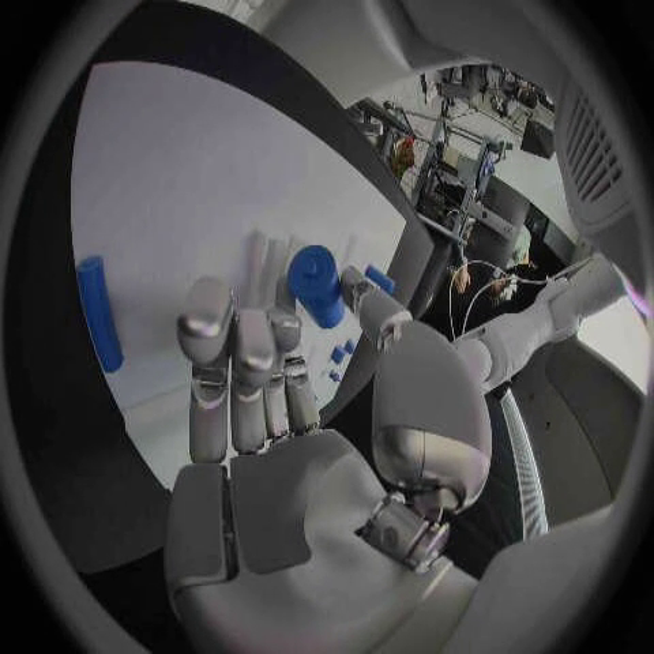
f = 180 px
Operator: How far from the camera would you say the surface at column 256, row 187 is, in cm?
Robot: roughly 9.9 centimetres
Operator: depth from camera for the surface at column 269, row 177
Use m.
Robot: roughly 0.101 metres
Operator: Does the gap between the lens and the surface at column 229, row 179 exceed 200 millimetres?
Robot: no
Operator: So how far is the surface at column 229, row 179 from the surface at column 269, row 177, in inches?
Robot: roughly 1.1 inches
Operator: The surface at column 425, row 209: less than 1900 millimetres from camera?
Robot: yes
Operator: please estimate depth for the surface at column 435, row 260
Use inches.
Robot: roughly 45.8 inches
